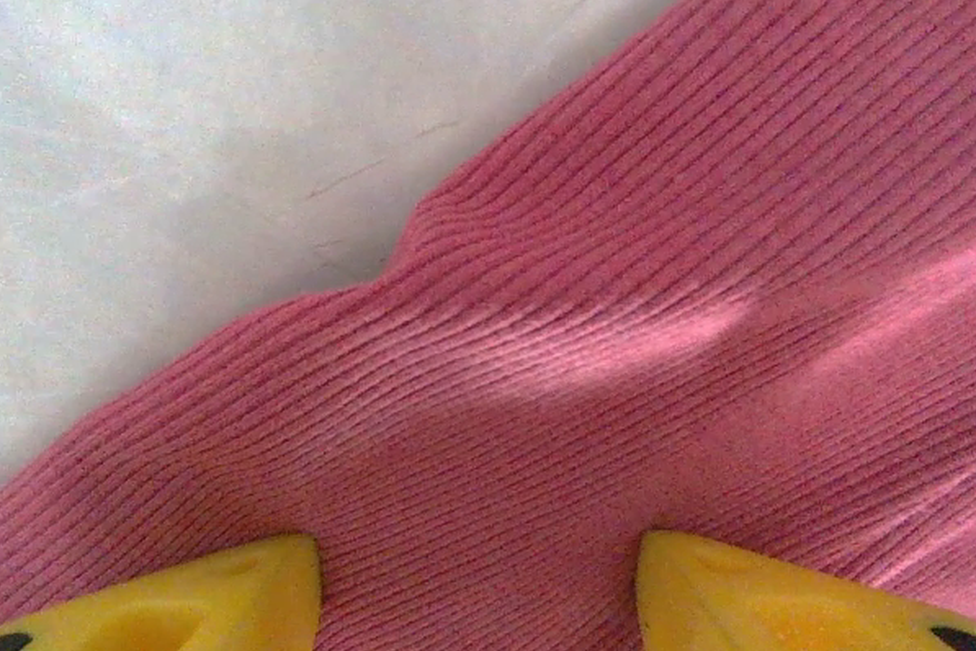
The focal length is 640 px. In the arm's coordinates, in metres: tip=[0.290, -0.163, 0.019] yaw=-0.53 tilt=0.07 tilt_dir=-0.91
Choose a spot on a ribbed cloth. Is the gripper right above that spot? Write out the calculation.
Ribbed cloth: pixel (700, 305)
Where the gripper would land: (476, 565)
Gap right in the image ≈ 0.024 m
Gap up in the image ≈ 0.043 m
Image right, in the arm's axes = (cos(yaw), sin(yaw)) = (cos(-0.53), sin(-0.53)) = (0.863, -0.506)
Image up, in the arm's axes = (-sin(yaw), cos(yaw)) = (0.506, 0.863)
Move = gap right × image right + gap up × image up = 0.024 × (0.863, -0.506) + 0.043 × (0.506, 0.863) = (0.042, 0.025) m
Target = tip + move = (0.290, -0.163) + (0.042, 0.025) = (0.332, -0.138) m
Length of the move = √(0.042² + 0.025²) = 0.049 m
Lined up (within 0.02 m)? 0.049 ≥ 0.02, so no
